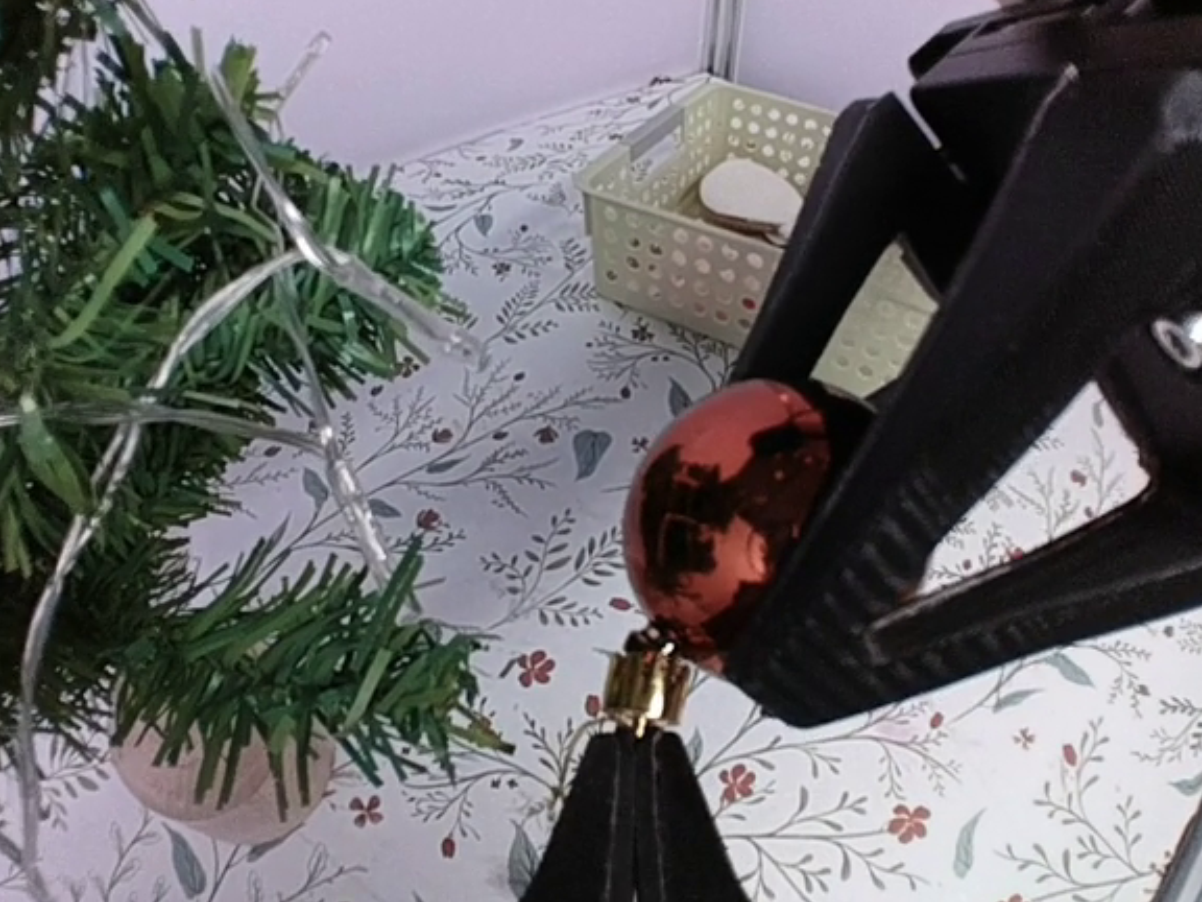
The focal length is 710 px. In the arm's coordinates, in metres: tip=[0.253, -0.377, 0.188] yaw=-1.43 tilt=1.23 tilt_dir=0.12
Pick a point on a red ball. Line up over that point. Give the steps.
Red ball: pixel (729, 483)
Going straight down, the gripper lands at: (603, 883)
Offset right in the image ~ 0.011 m
Offset up in the image ~ 0.029 m
Image right, in the arm's axes = (cos(yaw), sin(yaw)) = (cos(-1.43), sin(-1.43)) = (0.140, -0.990)
Image up, in the arm's axes = (-sin(yaw), cos(yaw)) = (0.990, 0.140)
Move = offset right * image right + offset up * image up = 0.011 * (0.140, -0.990) + 0.029 * (0.990, 0.140) = (0.030, -0.007) m
Target = tip + move = (0.253, -0.377) + (0.030, -0.007) = (0.283, -0.384) m
Distance to move = sqrt(0.030**2 + (-0.007)**2) = 0.031 m
Lined up before the move (within 0.02 m)? 0.031 >= 0.02, so no
